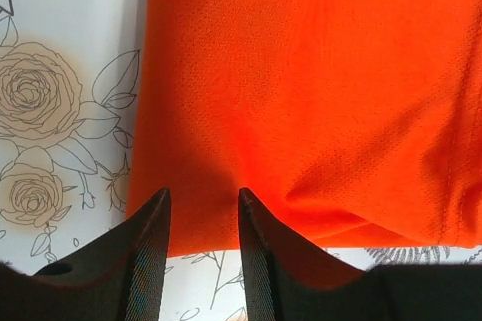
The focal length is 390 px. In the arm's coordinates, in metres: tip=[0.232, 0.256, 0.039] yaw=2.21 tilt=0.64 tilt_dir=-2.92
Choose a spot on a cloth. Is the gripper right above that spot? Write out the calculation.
Cloth: pixel (333, 42)
Where the gripper would land: (198, 191)
Gap right in the image: about 0.057 m
Gap up in the image: about 0.056 m
Image right, in the arm's axes = (cos(yaw), sin(yaw)) = (cos(2.21), sin(2.21)) = (-0.597, 0.803)
Image up, in the arm's axes = (-sin(yaw), cos(yaw)) = (-0.803, -0.597)
Move = gap right * image right + gap up * image up = 0.057 * (-0.597, 0.803) + 0.056 * (-0.803, -0.597) = (-0.079, 0.012) m
Goal = tip + move = (0.232, 0.256) + (-0.079, 0.012) = (0.153, 0.268) m
Length of the move = sqrt((-0.079)^2 + 0.012^2) = 0.080 m
Lined up (within 0.02 m)? 0.080 >= 0.02, so no
